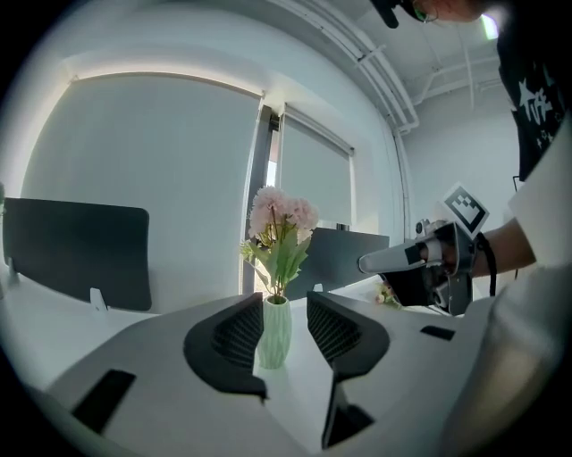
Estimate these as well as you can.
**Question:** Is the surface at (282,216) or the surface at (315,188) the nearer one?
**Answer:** surface at (282,216)

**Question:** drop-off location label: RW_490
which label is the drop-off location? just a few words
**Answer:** It's RW_490

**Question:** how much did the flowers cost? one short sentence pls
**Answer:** The photo doesn't show what they cost.

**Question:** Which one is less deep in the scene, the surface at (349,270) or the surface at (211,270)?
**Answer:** surface at (211,270)

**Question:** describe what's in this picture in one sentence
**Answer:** A fisheye gripper view of a flower vase on a white table, with a person at the right holding a device that has a black-and-white marker on it, and window blinds behind.

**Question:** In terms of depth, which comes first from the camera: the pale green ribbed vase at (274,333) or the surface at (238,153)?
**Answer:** pale green ribbed vase at (274,333)

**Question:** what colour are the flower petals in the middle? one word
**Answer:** Pink

